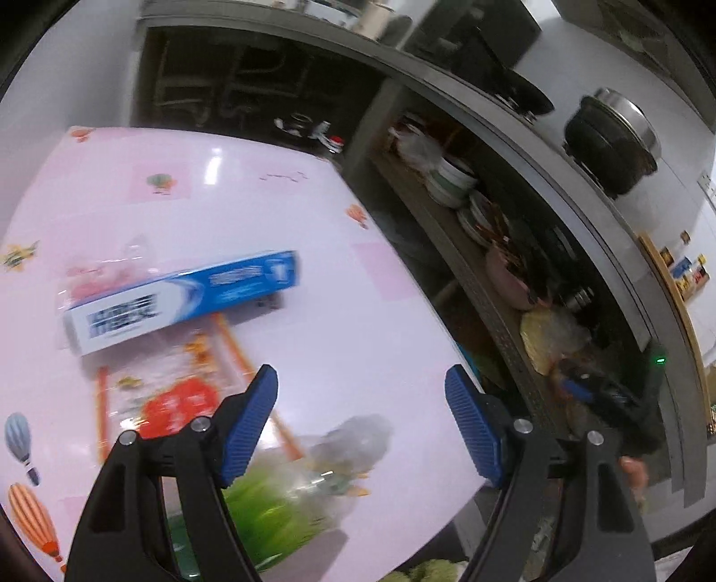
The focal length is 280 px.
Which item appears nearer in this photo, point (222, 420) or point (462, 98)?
point (222, 420)

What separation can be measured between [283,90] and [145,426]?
1.393 meters

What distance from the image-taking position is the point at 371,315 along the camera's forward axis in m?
0.298

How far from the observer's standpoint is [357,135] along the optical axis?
97.1cm

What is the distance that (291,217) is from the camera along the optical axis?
1.105ft

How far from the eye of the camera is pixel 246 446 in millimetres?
76

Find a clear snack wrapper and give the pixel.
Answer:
[179, 385]

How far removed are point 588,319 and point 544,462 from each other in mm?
979

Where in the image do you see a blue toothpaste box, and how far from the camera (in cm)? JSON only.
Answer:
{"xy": [179, 300], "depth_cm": 16.6}

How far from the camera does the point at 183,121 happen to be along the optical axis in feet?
3.189

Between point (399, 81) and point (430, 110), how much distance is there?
0.183 metres

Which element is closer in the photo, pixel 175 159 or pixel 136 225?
pixel 136 225

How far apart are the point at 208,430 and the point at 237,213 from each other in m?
0.291

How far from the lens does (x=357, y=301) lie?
30.0 centimetres

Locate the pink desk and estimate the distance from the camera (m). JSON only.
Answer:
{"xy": [340, 314], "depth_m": 0.280}

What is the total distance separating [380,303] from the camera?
315 millimetres

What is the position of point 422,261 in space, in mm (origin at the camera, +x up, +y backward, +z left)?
(186, -1229, -295)

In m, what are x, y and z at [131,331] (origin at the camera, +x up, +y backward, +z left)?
(-0.020, -0.140, 0.153)

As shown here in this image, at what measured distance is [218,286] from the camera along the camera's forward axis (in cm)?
18.7

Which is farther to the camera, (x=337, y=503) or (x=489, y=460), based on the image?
(x=337, y=503)
